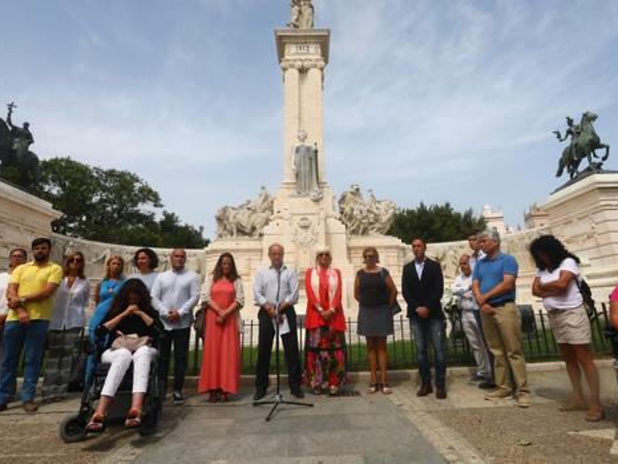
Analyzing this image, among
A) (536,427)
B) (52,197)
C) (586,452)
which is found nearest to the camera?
(586,452)

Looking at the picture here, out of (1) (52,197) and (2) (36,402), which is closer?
(2) (36,402)

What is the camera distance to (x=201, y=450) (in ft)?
9.50

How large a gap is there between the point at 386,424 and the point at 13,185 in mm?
11813

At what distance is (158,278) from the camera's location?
4.57m

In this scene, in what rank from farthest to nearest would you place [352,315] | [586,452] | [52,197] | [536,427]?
[52,197], [352,315], [536,427], [586,452]

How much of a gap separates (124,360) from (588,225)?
13769mm

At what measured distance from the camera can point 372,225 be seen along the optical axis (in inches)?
616

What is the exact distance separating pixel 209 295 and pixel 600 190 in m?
12.5

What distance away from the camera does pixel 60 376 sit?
4.77 meters

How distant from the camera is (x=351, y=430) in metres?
3.22

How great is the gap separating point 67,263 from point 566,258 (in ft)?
19.9

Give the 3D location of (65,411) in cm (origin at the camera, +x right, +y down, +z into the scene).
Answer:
(-268, 198, 414)

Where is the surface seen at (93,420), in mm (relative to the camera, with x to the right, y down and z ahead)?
(-1691, 1485, 2944)

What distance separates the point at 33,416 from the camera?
3992mm

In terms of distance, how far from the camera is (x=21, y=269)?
4.51 metres

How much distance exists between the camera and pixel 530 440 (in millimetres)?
2835

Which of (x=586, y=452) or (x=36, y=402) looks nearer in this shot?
(x=586, y=452)

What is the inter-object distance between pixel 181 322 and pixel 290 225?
8.18 meters

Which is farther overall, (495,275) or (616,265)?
(616,265)

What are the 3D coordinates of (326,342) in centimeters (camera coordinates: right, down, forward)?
(23, 142, 472)

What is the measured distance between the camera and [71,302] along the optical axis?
497cm

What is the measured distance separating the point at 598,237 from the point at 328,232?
8.61m
